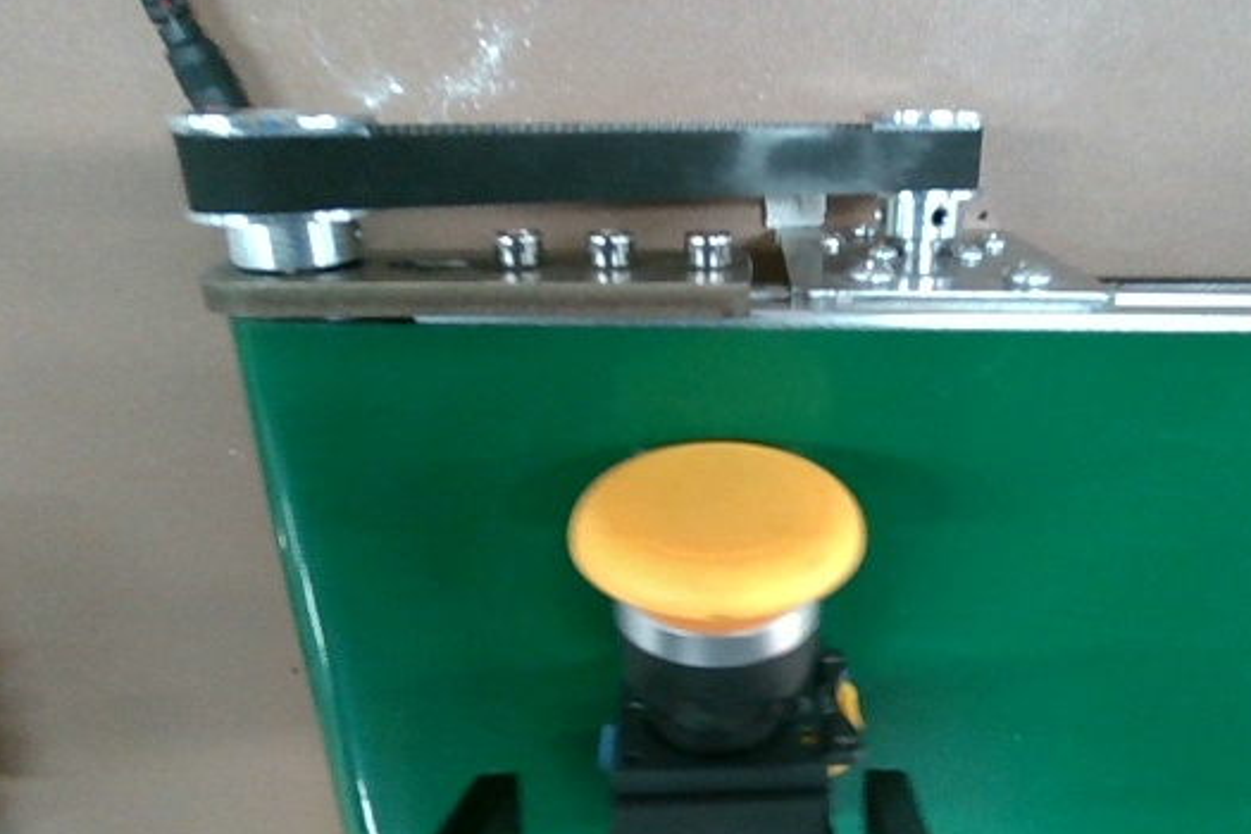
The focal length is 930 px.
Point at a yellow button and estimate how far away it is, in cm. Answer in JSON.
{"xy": [708, 534], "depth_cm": 13.1}
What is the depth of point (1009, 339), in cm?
13.6
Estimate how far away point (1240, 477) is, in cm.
14.6
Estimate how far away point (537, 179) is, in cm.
14.2
